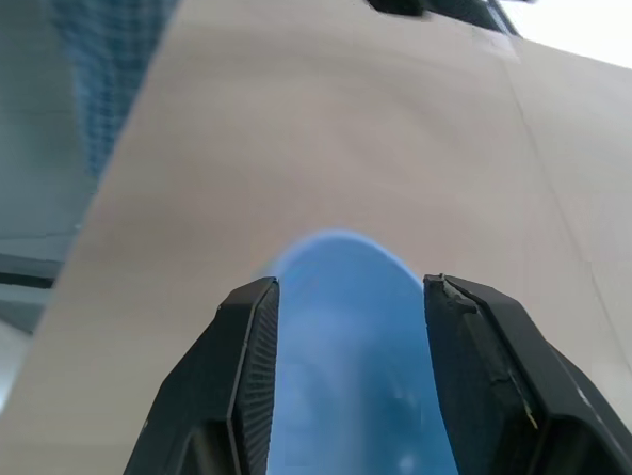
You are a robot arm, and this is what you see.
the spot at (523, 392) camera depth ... 0.059 meters
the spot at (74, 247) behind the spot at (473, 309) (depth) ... 0.167 meters
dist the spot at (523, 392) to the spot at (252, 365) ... 0.040 meters
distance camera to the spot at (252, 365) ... 0.066 meters
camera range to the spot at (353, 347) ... 0.179 meters
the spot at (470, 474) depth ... 0.069 meters
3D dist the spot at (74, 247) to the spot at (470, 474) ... 0.243 meters
